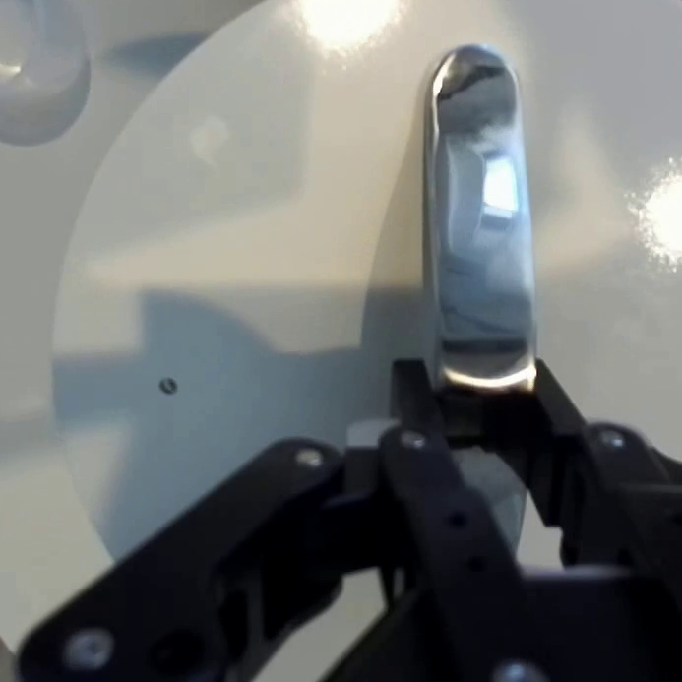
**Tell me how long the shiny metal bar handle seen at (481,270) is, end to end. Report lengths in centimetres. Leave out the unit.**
7.8

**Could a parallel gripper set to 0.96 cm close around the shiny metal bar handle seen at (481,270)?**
No.

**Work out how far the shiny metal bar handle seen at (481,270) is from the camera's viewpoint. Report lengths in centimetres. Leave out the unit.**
15.6

